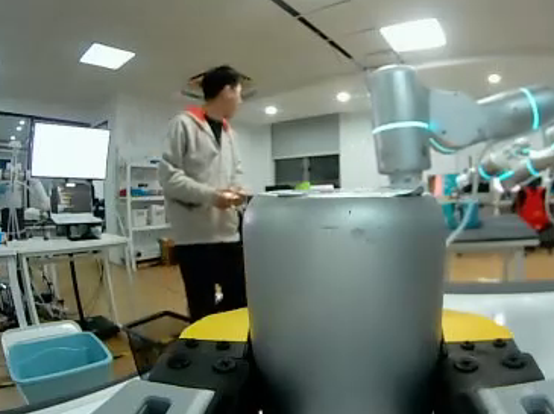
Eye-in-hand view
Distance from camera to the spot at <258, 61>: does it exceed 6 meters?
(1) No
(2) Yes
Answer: 1
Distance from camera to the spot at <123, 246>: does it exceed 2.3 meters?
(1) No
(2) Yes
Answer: 1
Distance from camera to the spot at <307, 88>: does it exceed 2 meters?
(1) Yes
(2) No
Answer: 1
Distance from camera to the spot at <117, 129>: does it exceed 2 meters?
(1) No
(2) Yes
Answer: 2
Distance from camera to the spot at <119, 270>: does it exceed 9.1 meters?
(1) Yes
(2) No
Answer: 2
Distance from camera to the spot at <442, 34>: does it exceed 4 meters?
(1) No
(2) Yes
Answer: 1
